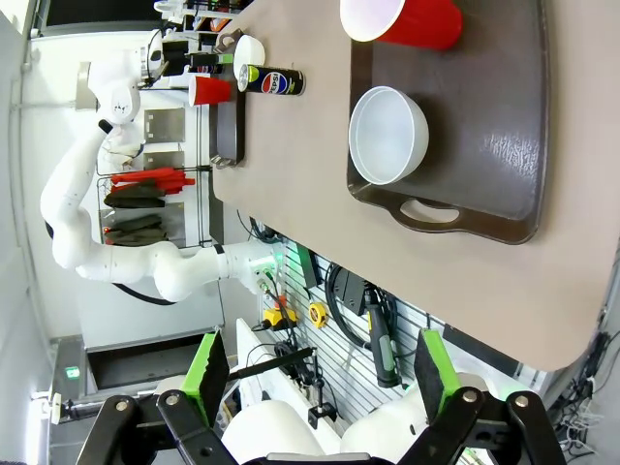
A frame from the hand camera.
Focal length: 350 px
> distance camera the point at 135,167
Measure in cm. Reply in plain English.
It's 348 centimetres away.
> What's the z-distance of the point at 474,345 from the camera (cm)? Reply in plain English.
About 51 centimetres from the camera.
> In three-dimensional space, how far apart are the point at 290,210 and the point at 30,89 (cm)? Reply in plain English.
386 centimetres
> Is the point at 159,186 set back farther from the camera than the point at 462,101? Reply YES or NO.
YES.
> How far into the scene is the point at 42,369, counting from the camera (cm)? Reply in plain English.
Roughly 318 centimetres.
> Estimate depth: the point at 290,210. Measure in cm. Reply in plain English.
It's 72 centimetres away.
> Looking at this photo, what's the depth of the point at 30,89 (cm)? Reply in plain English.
It's roughly 262 centimetres from the lens.
